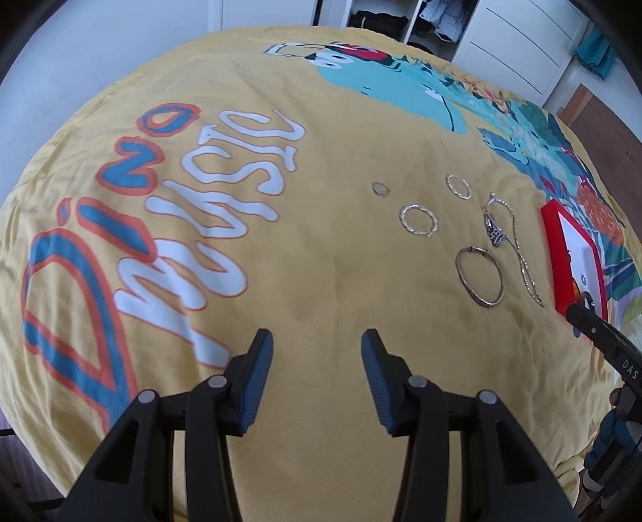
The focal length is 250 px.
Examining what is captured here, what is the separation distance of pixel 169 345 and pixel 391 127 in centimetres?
35.7

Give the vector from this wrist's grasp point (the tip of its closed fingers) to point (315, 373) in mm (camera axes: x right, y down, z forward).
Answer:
(-2, 30, 17)

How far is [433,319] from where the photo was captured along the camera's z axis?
0.182 meters

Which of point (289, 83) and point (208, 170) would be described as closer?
point (208, 170)

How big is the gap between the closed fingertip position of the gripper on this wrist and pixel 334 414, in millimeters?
57

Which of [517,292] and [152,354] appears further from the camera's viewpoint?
[517,292]

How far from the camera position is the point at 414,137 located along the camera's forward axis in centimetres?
29.2

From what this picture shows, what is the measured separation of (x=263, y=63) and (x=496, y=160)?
18.75 inches

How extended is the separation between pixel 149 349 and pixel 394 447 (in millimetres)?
176

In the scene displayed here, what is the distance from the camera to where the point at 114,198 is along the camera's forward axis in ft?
0.556

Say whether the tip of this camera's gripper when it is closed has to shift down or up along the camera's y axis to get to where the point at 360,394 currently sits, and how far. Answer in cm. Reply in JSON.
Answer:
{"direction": "down", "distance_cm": 4.6}

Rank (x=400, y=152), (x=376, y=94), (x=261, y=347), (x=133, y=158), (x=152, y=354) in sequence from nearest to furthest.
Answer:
(x=261, y=347)
(x=152, y=354)
(x=133, y=158)
(x=400, y=152)
(x=376, y=94)

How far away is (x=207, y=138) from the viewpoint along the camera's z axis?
22.2 cm

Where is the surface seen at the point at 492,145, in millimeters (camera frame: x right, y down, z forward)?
(355, -255, 357)

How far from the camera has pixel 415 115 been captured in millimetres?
328

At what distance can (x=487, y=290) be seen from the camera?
209 mm

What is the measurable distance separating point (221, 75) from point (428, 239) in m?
0.422

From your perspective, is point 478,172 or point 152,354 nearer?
point 152,354

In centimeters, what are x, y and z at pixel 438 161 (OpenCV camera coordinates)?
(16.2, -14.7, 27.8)

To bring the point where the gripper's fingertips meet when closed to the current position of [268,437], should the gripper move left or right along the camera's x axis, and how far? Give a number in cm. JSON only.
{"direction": "left", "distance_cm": 3.0}

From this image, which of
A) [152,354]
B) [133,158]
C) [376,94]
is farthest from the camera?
[376,94]

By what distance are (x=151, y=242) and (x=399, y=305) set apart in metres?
0.197

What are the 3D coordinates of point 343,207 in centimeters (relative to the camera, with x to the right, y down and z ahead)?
(2.3, -5.7, 21.5)

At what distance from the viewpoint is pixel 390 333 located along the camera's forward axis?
0.169 meters

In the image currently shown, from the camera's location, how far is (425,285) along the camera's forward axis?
19.5 centimetres

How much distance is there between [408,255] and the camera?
0.206 meters

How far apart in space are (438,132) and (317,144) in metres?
0.221
